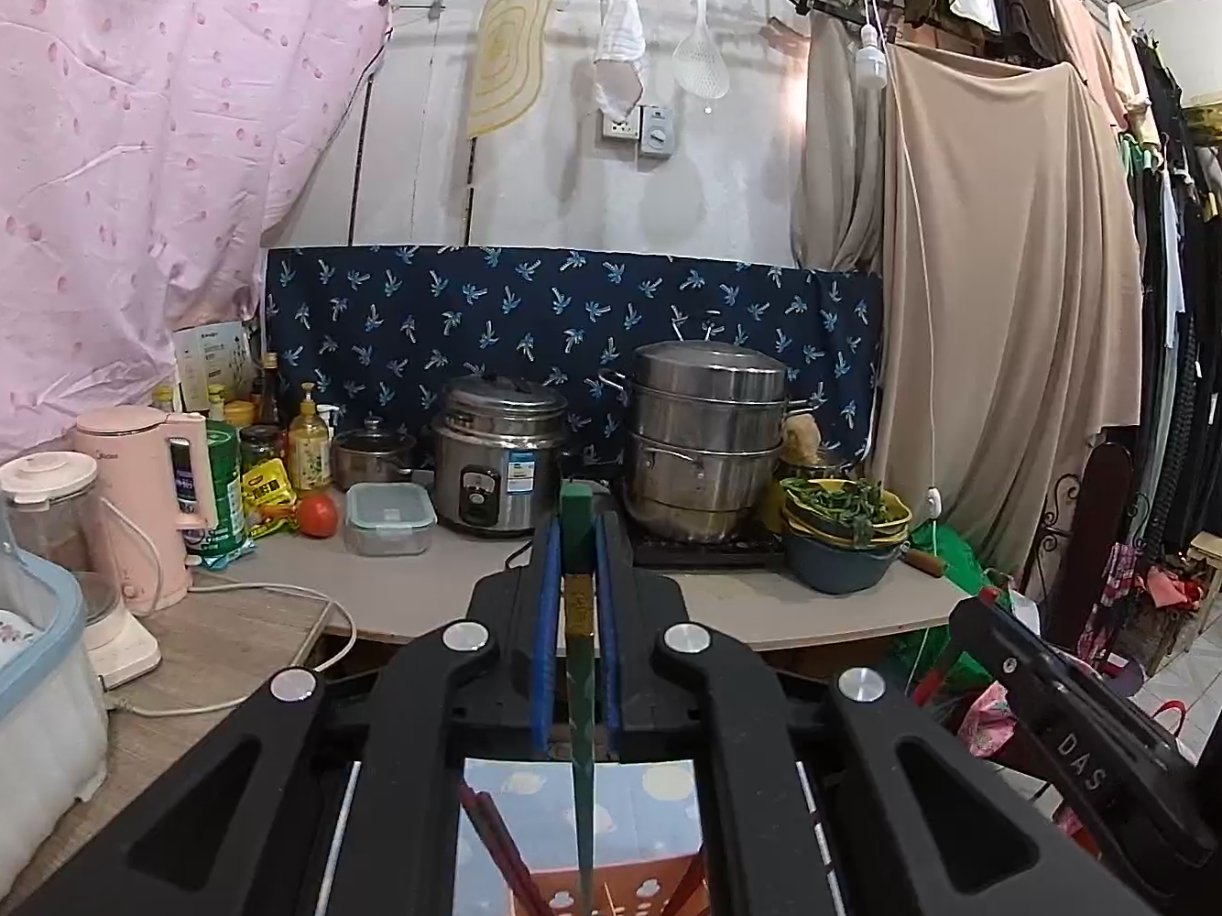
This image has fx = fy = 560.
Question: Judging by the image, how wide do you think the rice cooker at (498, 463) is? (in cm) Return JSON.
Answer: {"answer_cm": 22.1}

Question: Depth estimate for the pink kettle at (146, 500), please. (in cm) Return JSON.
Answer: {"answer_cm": 52.3}

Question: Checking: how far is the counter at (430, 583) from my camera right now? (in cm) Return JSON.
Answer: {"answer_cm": 79.7}

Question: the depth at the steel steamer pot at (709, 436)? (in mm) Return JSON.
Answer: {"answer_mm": 880}

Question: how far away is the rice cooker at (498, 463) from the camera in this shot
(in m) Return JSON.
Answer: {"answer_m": 0.942}

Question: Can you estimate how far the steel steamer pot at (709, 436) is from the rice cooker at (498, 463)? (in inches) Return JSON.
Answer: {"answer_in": 13.9}

